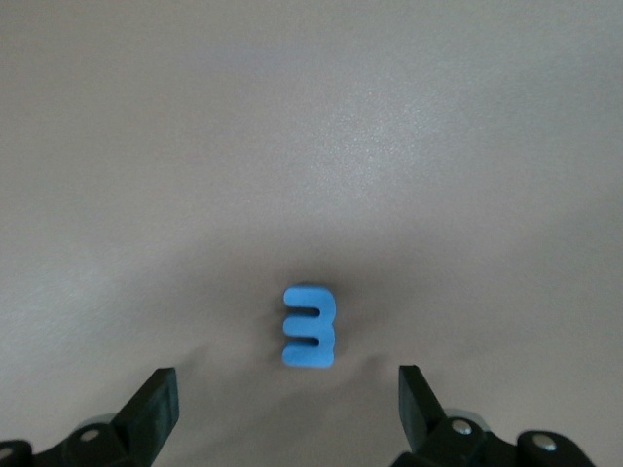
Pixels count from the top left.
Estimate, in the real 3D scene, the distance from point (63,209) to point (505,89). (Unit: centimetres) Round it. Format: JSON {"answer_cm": 21}
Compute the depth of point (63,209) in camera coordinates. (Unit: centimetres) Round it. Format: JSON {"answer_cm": 18}
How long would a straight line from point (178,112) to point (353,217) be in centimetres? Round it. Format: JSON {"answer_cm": 10}
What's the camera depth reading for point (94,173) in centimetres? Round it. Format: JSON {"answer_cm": 18}
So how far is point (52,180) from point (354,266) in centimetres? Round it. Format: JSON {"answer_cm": 15}
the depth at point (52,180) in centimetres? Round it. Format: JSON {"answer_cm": 18}
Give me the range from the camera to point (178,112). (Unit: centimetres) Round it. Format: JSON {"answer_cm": 17}
